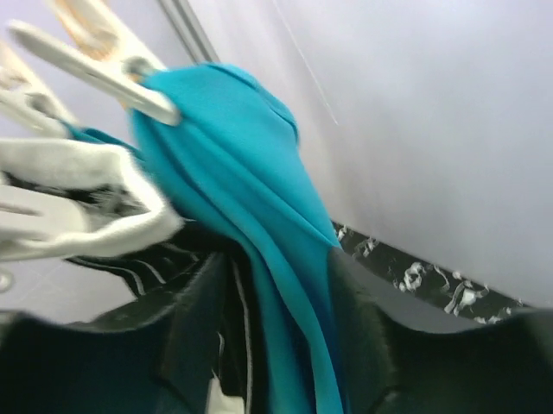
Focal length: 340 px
In this picture, how far from the camera is pixel (474, 316)?
410 millimeters
How far back from pixel (102, 385) is pixel (341, 234) along the optical axis?
561 millimeters
I'd like to know the distance between pixel (102, 385) and pixel (341, 234).
578 millimeters
Measure pixel (172, 379) to pixel (413, 325), straight line.
51 millimeters
Taking depth into account, what's the distance between pixel (474, 316) and pixel (174, 298)?
431 millimeters
I want the depth gap: how far behind pixel (413, 325) is pixel (174, 298)?
25 millimeters
What's the camera's distance to pixel (219, 263)?
124 millimeters
